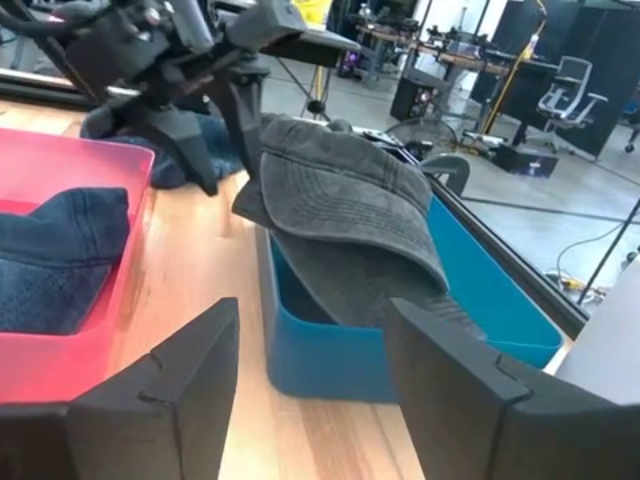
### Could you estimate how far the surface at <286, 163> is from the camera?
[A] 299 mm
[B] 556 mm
A

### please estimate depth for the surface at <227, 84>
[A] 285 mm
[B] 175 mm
A

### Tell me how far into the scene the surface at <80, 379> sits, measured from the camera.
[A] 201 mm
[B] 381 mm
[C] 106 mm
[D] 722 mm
A

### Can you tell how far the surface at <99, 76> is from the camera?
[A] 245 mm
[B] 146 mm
A

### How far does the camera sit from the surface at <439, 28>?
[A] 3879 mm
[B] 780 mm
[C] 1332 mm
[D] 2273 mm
A

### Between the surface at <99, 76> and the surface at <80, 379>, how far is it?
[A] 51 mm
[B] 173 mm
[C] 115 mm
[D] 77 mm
B

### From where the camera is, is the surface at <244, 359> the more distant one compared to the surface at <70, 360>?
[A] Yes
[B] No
A

